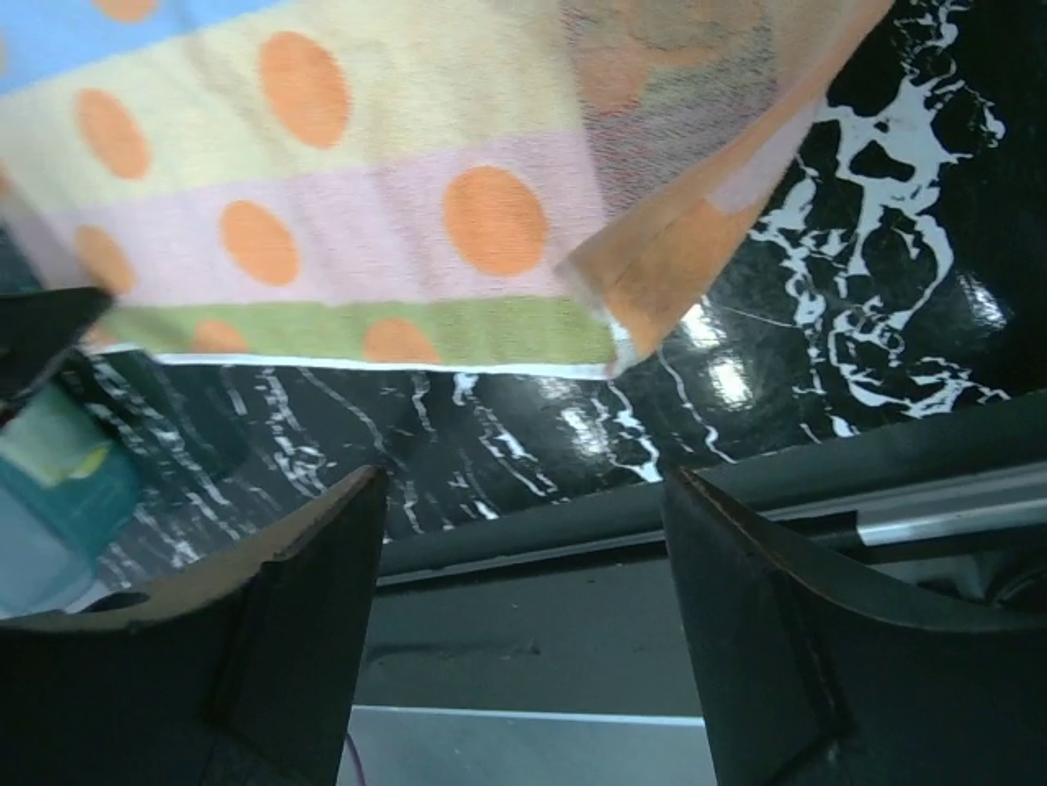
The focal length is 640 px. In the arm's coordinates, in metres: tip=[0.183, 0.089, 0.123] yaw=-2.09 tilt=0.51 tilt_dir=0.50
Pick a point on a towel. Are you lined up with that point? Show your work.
Towel: at (354, 184)
Spot straight below the gripper: (662, 286)
Gap right in the image: about -0.132 m
Gap up in the image: about 0.022 m
Image right, in the arm's axes = (cos(yaw), sin(yaw)) = (cos(-2.09), sin(-2.09)) = (-0.496, -0.868)
Image up, in the arm's axes = (-sin(yaw), cos(yaw)) = (0.868, -0.496)
Move = gap right * image right + gap up * image up = -0.132 * (-0.496, -0.868) + 0.022 * (0.868, -0.496) = (0.085, 0.104) m
Target = tip + move = (0.183, 0.089) + (0.085, 0.104) = (0.268, 0.193) m
Distance to move = sqrt(0.085^2 + 0.104^2) = 0.134 m
Lined up (within 0.02 m)? 0.134 >= 0.02, so no
